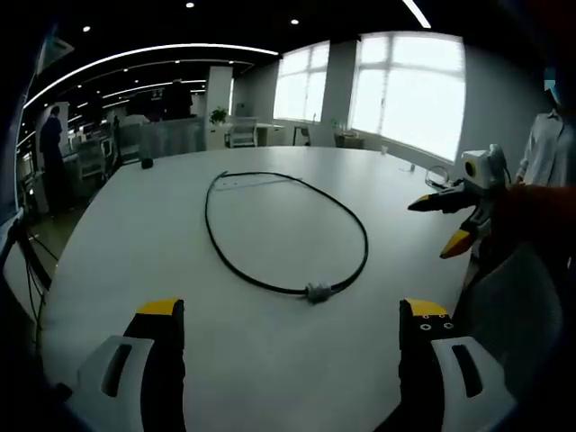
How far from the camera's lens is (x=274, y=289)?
235 millimetres

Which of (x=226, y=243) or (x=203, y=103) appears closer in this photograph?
(x=226, y=243)

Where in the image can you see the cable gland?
(318, 291)

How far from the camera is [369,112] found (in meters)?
2.534

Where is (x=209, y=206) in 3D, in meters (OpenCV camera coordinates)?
(-0.191, -0.027, 0.416)

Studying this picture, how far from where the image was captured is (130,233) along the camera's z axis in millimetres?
285

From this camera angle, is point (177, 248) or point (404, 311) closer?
point (404, 311)

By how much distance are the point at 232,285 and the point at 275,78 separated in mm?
5906

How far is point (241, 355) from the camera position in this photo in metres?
0.154

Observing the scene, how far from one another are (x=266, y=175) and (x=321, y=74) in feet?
12.983

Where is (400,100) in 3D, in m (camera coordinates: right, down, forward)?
(1.572, -1.678, 1.991)

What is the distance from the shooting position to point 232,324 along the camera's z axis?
18.5cm

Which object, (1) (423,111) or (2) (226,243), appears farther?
(1) (423,111)

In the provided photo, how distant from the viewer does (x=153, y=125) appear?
84.3 centimetres

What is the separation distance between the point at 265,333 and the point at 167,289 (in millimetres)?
145

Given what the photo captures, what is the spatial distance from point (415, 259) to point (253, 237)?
0.318 m

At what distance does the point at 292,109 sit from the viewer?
4.209 m

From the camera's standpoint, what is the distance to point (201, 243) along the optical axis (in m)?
0.300
